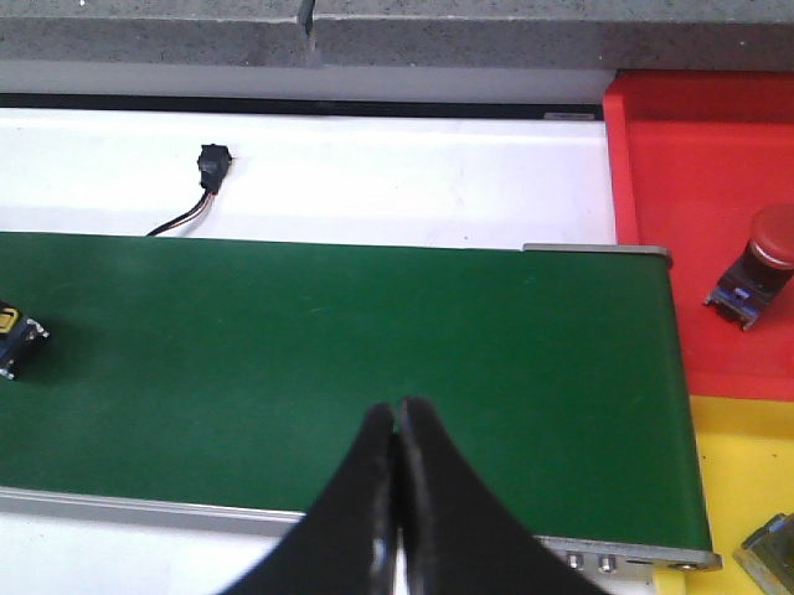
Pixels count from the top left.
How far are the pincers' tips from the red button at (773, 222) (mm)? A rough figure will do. About 289 mm
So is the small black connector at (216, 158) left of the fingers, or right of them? Left
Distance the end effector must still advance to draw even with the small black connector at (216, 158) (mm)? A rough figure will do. About 375 mm
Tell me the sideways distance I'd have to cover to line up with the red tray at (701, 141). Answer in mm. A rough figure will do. Right 219 mm
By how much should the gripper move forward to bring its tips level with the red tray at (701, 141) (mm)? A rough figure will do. About 360 mm
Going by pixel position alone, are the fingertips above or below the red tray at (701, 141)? Below
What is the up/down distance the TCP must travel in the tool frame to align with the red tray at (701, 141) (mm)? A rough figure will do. Up 10 mm
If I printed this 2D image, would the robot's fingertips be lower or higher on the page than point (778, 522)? Higher
